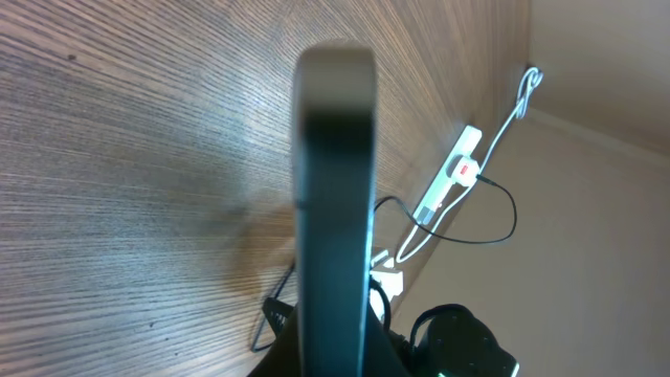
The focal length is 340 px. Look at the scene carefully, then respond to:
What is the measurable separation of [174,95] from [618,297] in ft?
3.432

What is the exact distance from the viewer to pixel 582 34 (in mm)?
571

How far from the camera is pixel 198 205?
233mm

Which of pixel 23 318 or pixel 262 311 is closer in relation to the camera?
pixel 23 318

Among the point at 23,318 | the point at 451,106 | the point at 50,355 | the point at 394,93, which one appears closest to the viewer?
the point at 23,318

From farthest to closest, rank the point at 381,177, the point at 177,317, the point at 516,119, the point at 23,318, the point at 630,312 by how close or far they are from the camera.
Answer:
the point at 516,119, the point at 630,312, the point at 381,177, the point at 177,317, the point at 23,318

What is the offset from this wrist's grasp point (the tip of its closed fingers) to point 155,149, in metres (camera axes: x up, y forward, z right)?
(0.056, 0.094, -0.100)

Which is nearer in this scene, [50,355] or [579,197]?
[50,355]

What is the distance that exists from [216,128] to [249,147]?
33mm

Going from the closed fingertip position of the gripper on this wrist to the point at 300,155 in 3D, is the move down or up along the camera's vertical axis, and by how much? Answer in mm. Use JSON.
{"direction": "up", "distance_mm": 38}

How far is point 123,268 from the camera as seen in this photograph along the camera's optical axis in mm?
211

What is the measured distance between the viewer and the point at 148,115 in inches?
6.96

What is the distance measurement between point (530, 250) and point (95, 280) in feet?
3.227

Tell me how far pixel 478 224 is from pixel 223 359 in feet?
2.695

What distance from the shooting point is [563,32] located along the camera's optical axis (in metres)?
0.592

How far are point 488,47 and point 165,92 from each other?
489 mm

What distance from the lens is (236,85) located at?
20.9cm

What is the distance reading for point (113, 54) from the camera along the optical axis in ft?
0.496

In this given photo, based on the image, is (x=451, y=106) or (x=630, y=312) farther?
(x=630, y=312)

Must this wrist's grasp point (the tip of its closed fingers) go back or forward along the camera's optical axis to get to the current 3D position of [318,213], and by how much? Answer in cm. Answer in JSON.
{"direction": "back", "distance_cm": 4.6}

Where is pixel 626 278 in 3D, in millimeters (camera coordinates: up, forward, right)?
(-215, 815, 706)

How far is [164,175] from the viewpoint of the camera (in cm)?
20.2

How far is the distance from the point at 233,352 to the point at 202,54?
0.325 metres

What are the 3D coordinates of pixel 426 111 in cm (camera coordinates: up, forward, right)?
(10.3, 45.0, 12.0)

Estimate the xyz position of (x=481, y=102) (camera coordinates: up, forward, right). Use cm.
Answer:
(16.1, 62.3, 26.7)

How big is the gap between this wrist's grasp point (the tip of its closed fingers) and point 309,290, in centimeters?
4.5

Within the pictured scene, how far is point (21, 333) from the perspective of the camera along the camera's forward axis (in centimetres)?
18.3
